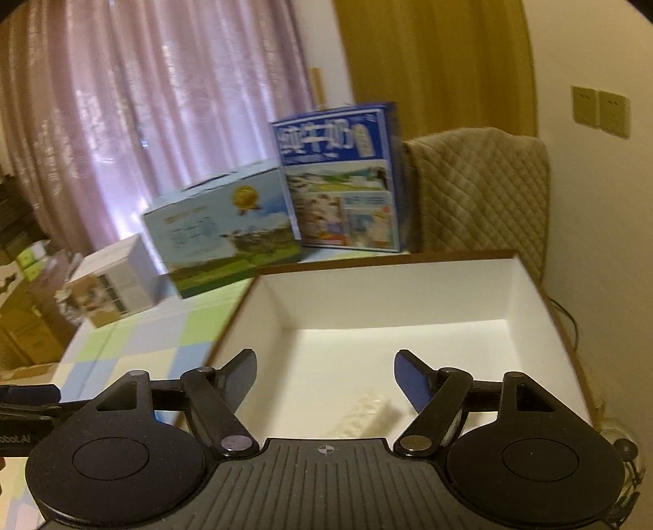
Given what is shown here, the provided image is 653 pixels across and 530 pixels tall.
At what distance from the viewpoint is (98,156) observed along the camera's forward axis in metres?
1.182

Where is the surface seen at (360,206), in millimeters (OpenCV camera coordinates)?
(63, -144, 558)

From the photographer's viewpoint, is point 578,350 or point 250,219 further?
point 578,350

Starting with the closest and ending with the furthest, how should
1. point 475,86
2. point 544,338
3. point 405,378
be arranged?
point 405,378 < point 544,338 < point 475,86

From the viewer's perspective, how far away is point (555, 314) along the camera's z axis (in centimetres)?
24.0

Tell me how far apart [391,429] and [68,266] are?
1541mm

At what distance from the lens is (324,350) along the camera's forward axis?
42.5cm

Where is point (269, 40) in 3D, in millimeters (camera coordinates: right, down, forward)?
(-255, -1087, 1032)

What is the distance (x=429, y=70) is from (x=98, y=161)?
5.221ft

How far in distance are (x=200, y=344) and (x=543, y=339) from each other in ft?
1.625

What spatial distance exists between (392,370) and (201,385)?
325mm

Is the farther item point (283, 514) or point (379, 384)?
point (379, 384)

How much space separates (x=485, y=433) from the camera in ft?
0.184

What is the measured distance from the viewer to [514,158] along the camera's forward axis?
0.601 m

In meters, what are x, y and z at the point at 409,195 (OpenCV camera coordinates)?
(0.174, -0.182, 0.605)

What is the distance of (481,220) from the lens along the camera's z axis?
66.6 cm

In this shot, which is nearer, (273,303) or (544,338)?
(544,338)

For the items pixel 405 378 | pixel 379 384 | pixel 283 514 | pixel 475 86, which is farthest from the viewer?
pixel 475 86

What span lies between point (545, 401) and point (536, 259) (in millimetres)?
872

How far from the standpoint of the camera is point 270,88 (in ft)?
3.853

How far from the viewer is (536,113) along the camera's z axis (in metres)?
0.582

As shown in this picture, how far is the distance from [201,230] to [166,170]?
1.073 meters

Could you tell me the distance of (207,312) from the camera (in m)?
0.553
